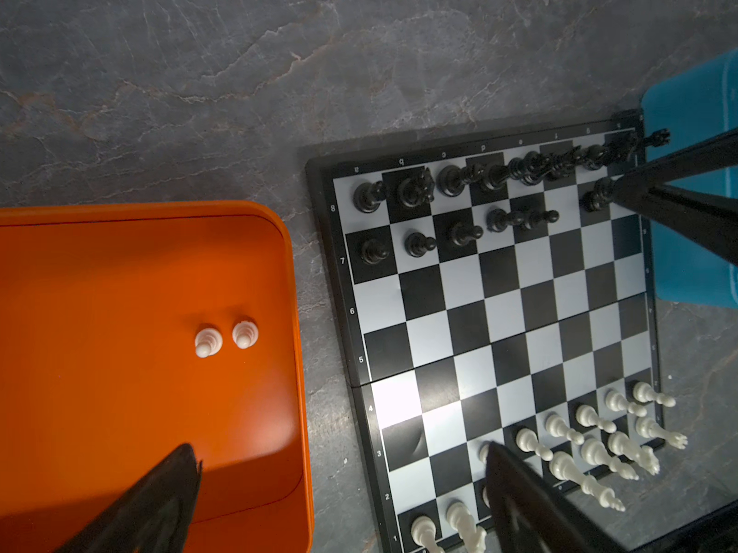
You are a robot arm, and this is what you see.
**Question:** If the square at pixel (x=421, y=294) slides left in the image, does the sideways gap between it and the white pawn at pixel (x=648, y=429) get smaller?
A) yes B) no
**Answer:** B)

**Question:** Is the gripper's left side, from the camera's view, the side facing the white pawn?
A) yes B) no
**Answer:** B)

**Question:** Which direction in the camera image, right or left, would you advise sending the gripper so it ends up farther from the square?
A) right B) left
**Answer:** B)

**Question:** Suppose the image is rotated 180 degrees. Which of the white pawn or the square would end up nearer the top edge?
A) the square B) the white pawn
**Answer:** B)

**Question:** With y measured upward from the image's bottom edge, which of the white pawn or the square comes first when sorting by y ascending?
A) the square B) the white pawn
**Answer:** B)

